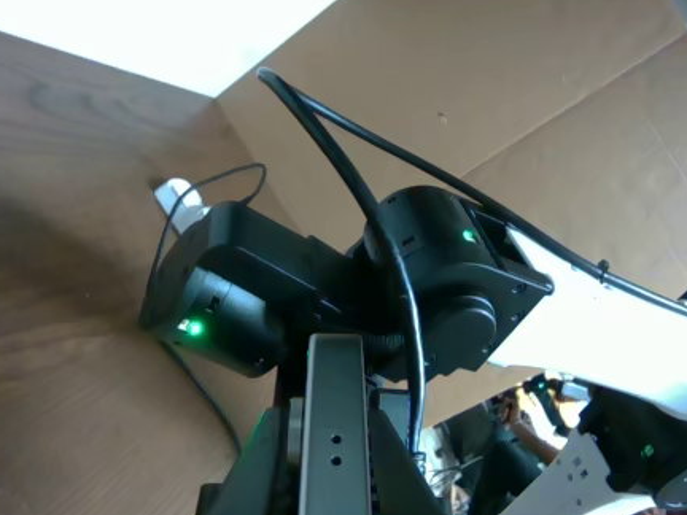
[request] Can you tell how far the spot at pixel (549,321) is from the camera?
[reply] That's 254 mm.
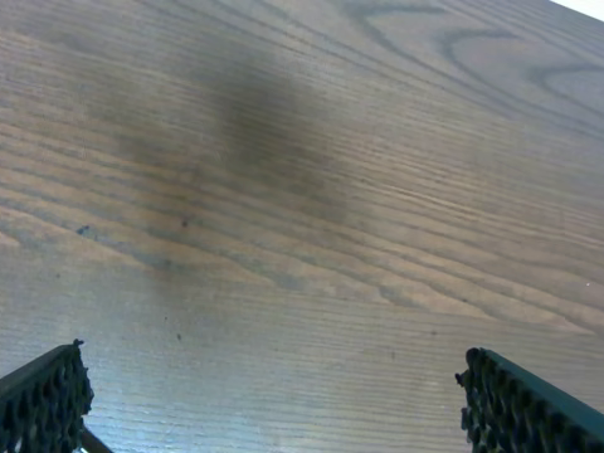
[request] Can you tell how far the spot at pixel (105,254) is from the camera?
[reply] That's 254 mm.
